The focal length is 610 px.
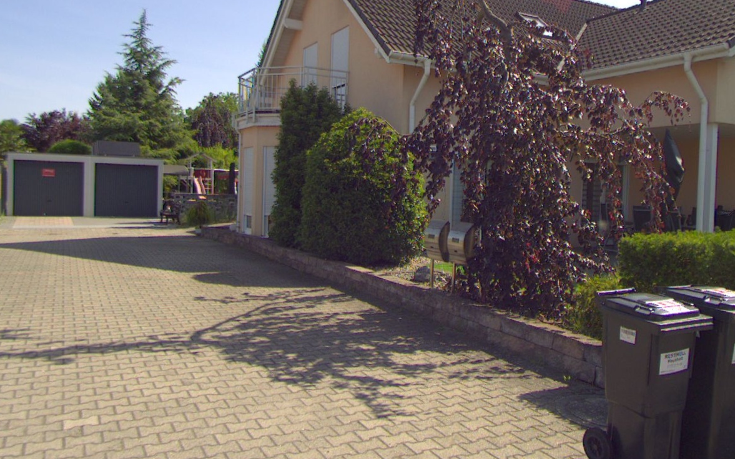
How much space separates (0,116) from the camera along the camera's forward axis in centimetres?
4993

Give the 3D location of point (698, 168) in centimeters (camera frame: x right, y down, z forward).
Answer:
(604, -108, 1110)

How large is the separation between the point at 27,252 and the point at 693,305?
10.9 metres

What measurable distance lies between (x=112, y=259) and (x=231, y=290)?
3.37 meters

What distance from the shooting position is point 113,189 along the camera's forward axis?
26800mm

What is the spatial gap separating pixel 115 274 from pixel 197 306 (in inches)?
104

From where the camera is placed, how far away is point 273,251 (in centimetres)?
1231

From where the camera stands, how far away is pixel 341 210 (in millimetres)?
9773

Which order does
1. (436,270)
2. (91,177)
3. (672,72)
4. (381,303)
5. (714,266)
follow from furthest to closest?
(91,177) → (672,72) → (436,270) → (381,303) → (714,266)

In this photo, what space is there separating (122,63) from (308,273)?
3028 centimetres

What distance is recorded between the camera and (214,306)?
7266 mm

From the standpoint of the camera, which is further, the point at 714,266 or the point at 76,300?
the point at 76,300

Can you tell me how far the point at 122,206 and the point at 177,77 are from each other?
11343 millimetres

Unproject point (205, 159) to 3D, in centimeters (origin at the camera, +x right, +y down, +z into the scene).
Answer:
(-1082, -449, 4108)

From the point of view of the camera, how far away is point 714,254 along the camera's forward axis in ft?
14.2

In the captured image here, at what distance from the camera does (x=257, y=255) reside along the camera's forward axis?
40.3 ft

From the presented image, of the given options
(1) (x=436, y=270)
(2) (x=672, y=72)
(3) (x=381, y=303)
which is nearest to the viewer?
(3) (x=381, y=303)

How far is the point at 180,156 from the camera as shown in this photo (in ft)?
117

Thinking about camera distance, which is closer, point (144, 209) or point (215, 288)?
point (215, 288)

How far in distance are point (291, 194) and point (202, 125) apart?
40.5 metres

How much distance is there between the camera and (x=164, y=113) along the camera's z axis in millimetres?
35475

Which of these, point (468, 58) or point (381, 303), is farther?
point (381, 303)

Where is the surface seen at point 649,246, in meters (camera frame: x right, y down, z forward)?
(2.21, 0.13, 4.78)
